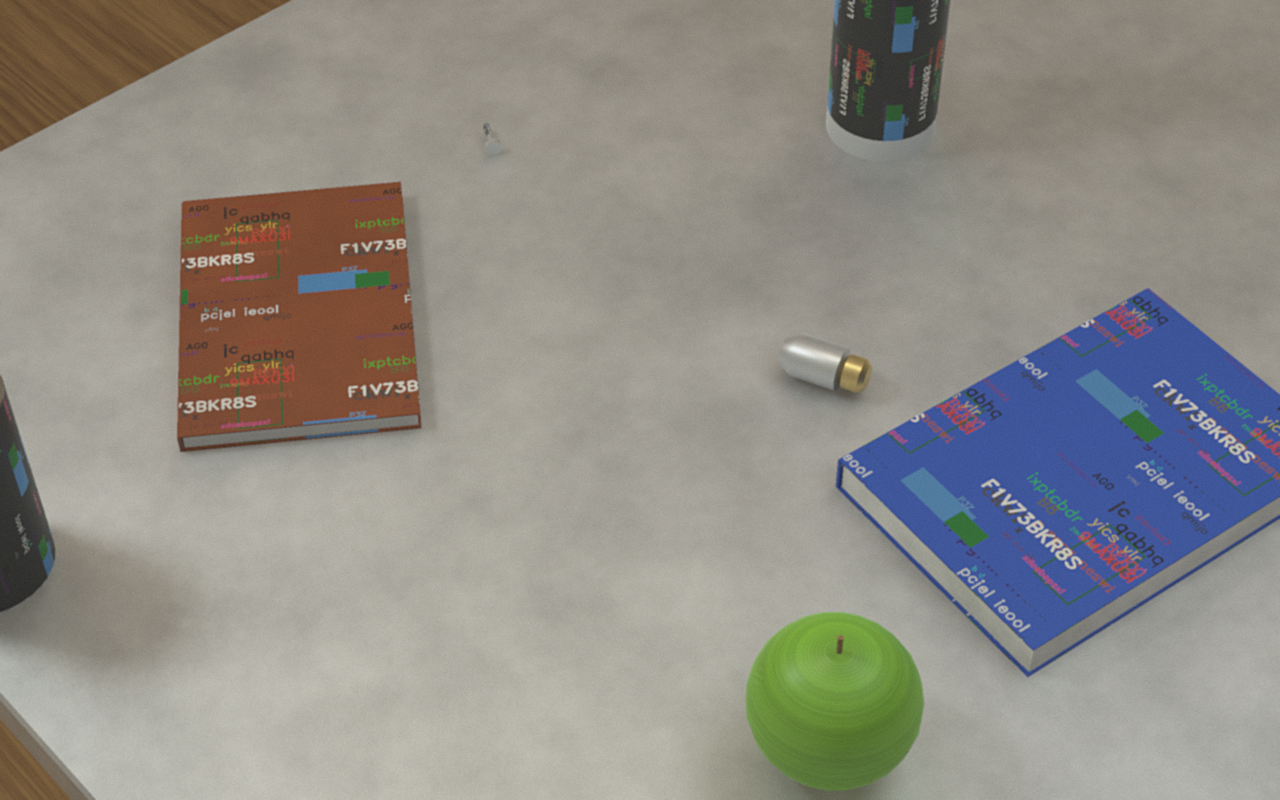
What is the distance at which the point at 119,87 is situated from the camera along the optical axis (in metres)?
2.374

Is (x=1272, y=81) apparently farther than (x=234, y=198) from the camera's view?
Yes

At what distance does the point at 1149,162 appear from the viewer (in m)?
1.244

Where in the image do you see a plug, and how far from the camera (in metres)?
(824, 363), 1.111 metres

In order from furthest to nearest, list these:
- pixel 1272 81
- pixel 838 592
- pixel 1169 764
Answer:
pixel 1272 81 → pixel 838 592 → pixel 1169 764

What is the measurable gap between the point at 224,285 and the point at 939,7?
1.339 ft

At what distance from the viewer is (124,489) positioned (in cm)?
108.3

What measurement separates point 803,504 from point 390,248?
0.274 meters

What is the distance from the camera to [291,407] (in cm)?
110.5

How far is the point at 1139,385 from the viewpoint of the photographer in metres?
1.097

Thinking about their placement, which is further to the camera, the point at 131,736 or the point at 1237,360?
the point at 1237,360

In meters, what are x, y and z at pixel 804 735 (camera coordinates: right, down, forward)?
(0.069, 0.140, 0.919)

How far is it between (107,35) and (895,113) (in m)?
1.438

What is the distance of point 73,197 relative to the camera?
1230 millimetres

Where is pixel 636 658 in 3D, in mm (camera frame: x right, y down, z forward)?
(-2, 119, 1012)

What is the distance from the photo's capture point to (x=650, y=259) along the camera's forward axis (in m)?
1.192

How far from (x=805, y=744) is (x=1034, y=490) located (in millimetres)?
204

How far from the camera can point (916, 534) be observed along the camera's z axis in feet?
3.390
